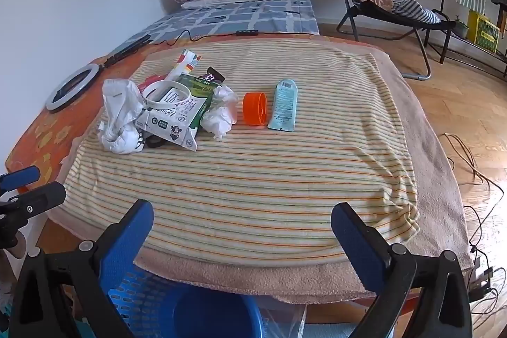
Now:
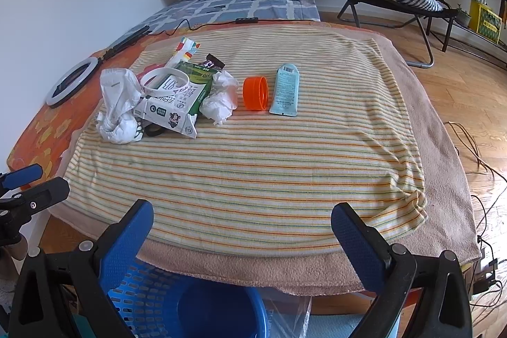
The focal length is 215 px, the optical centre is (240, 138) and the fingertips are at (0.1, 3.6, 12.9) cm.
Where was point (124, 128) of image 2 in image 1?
[126, 139]
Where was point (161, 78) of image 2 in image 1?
[163, 91]
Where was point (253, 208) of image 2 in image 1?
[251, 221]
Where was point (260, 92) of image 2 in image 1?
[260, 107]
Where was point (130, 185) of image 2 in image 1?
[130, 195]
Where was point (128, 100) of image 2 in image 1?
[130, 111]
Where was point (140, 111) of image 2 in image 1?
[142, 122]
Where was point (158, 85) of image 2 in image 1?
[159, 97]
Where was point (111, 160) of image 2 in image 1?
[112, 170]
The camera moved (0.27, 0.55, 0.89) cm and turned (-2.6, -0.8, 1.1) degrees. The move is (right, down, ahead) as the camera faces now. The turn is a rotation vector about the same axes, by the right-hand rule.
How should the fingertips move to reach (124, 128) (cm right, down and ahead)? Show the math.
In image 1: (126, 139)
Lens distortion: too large to triangulate
Depth: about 26.6 cm
Right of the camera: about -16.0 cm
Down from the camera: about -1.4 cm
Offset = (right, down, depth) - fingertips = (-16.0, -1.4, 26.6) - (0.1, 3.6, 12.9) = (-16.1, -5.0, 13.7) cm
Between the fingers? no
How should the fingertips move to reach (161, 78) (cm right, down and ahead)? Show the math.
In image 1: (163, 91)
Lens distortion: small
With the camera's turn undone = (163, 91) rotated by (2.6, 0.8, -1.1) degrees = (165, 82)
Parallax in x = 165 - 161 = 4 px, too small to triangulate
Depth: about 30.3 cm
Right of the camera: about -12.0 cm
Down from the camera: about -9.1 cm
Offset = (right, down, depth) - fingertips = (-12.0, -9.1, 30.3) - (0.1, 3.6, 12.9) = (-12.1, -12.7, 17.4) cm
Between the fingers? no
